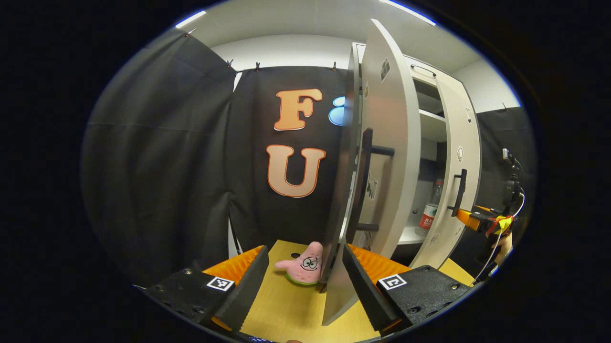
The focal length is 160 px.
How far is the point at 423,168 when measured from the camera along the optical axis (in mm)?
581

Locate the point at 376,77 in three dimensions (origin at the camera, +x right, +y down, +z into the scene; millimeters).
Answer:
(130, -199, 200)

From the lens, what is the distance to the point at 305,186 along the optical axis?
2.718ft

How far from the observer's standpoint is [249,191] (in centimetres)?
87.3

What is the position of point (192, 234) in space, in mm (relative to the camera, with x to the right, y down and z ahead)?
(-594, 360, 587)

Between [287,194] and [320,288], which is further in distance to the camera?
[287,194]

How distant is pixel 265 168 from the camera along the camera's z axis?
2.826 feet

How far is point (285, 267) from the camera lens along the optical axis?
0.480 meters

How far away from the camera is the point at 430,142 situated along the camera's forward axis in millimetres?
567

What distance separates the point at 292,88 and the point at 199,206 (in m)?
0.932

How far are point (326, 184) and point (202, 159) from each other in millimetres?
671

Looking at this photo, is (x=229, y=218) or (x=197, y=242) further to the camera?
(x=229, y=218)

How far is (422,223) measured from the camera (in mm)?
383

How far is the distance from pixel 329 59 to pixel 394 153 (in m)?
1.097

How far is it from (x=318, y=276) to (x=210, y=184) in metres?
0.713

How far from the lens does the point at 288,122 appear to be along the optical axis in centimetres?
81.3

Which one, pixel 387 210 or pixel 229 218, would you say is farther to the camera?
pixel 229 218

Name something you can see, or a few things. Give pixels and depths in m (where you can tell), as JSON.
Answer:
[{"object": "bottle", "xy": [429, 214], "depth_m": 0.366}, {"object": "cabinet", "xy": [432, 128]}]
